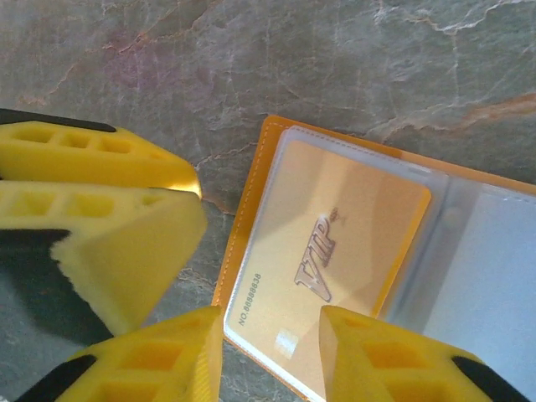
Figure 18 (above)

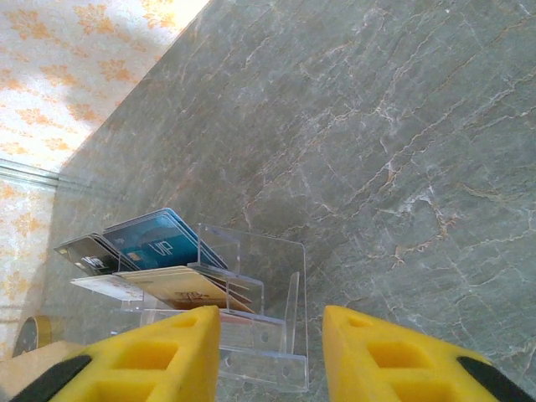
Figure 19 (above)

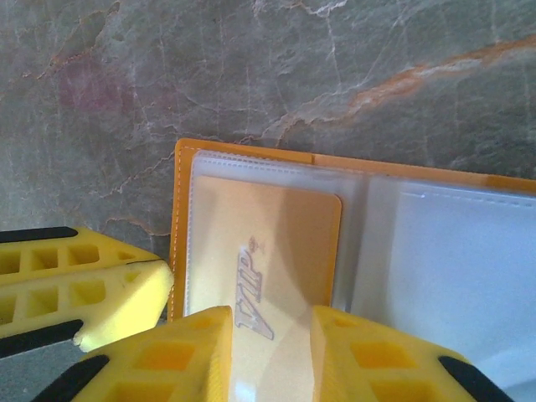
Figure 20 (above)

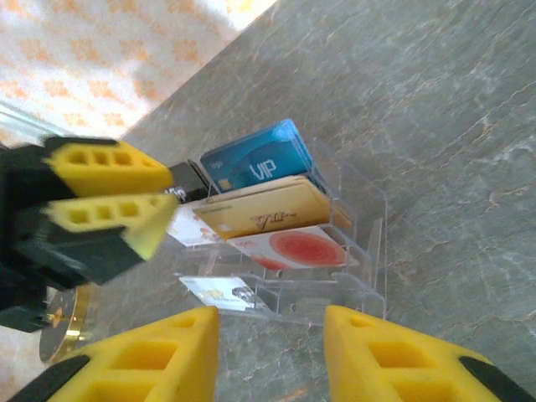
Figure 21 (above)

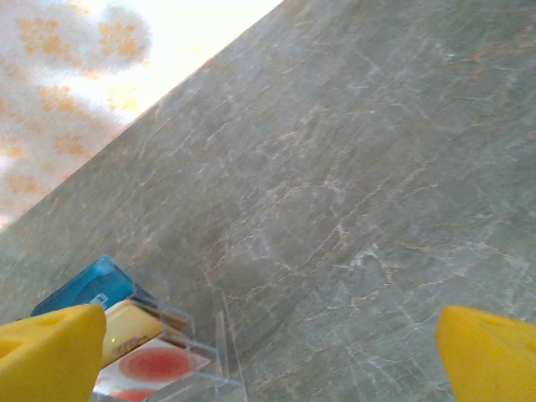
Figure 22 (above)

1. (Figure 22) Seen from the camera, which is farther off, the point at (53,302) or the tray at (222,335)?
the tray at (222,335)
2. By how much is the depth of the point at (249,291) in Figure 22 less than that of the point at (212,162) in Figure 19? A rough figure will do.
8 cm
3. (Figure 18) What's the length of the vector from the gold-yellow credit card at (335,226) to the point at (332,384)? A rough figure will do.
6 cm
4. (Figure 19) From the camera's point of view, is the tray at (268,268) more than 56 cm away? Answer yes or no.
no
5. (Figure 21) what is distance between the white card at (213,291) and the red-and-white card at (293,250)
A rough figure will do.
11 cm
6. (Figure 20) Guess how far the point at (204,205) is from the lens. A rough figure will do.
12 cm
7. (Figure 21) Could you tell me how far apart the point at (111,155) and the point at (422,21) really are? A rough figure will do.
29 cm
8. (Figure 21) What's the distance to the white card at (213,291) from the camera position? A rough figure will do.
31 cm
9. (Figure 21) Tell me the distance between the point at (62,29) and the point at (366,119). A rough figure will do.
56 cm
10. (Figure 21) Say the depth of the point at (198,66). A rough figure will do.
61 cm
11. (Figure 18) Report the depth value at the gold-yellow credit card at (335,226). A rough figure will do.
12 cm
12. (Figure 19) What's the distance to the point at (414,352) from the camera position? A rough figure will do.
7 cm
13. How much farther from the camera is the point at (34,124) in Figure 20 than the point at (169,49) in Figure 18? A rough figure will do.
3 cm
